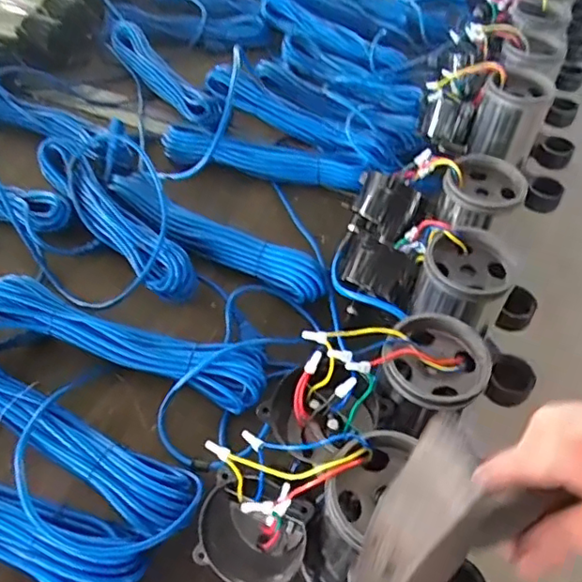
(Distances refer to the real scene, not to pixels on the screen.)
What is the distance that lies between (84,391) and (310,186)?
46.3 centimetres

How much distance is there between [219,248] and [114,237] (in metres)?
0.14

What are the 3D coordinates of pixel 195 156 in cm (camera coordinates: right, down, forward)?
(-15.7, -22.2, 91.6)

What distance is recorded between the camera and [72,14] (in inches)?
45.60

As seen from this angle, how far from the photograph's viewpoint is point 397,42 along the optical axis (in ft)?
3.87

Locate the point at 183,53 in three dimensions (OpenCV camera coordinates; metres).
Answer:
(-0.228, -0.504, 1.183)

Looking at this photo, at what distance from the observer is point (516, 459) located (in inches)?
11.32

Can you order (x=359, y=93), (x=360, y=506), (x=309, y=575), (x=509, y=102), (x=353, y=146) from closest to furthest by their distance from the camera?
1. (x=360, y=506)
2. (x=309, y=575)
3. (x=509, y=102)
4. (x=353, y=146)
5. (x=359, y=93)

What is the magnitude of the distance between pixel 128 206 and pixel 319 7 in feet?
2.26

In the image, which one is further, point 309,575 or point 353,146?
point 353,146

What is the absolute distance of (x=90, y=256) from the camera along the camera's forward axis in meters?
0.78

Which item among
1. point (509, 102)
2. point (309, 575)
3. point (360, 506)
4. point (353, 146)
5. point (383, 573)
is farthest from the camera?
point (353, 146)

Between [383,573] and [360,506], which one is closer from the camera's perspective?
[383,573]

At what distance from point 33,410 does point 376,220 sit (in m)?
0.46

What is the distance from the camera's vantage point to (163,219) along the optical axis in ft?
2.53

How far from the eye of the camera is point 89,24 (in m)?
1.19

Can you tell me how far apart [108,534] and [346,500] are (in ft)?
0.83

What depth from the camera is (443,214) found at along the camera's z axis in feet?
2.34

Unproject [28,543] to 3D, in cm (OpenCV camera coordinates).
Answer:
(-23.7, 22.9, 50.3)

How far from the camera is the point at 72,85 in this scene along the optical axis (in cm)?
106.9

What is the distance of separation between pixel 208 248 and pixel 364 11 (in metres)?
0.77

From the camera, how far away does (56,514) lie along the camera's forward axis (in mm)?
540

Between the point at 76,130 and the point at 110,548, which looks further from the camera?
the point at 76,130
